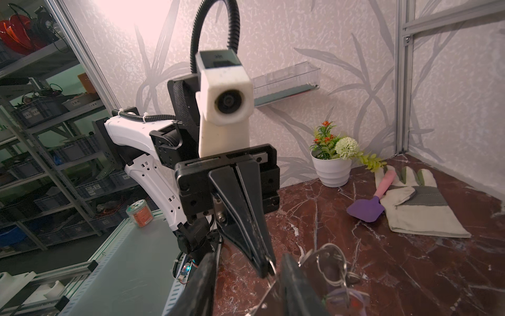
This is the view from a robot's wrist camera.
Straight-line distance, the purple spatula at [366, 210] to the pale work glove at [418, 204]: 4.8in.
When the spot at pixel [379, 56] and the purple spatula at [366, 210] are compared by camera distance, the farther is the spot at pixel [379, 56].
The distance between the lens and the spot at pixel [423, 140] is 24.5in.
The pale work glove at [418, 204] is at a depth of 18.1in.
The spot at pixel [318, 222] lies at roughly 20.5in from the camera.
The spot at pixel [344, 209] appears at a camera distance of 21.0in.
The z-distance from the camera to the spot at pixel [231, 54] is 4.9in.
